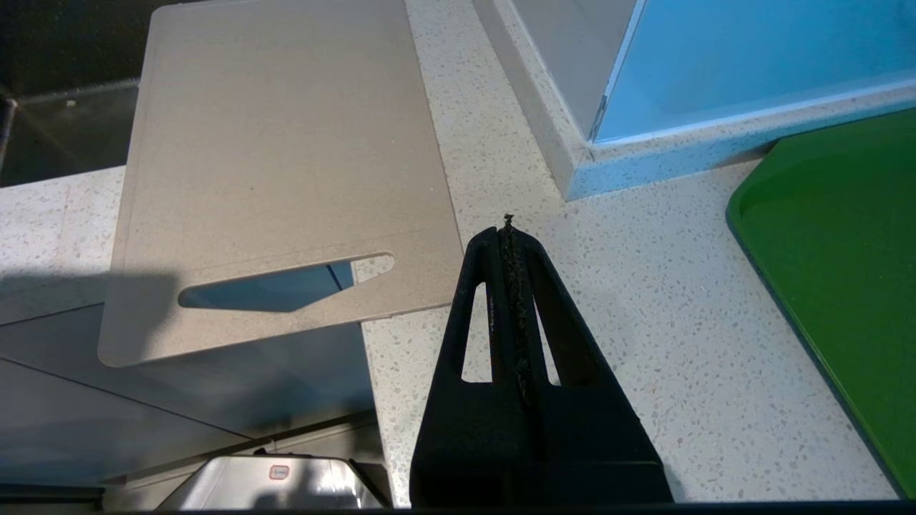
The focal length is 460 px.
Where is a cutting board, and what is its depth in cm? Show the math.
Location: (279, 164)
Opposite edges: (123, 191), (434, 131)
Apparent size = sqrt((434 - 123)^2 + (191 - 131)^2) = 317 px
True size: about 25.2 cm
Distance = focal length * true size / apparent size = 460 * 25.2 / 317 = 36.6 cm
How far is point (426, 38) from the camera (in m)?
0.450
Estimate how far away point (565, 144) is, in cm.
33.6
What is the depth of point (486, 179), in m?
0.372
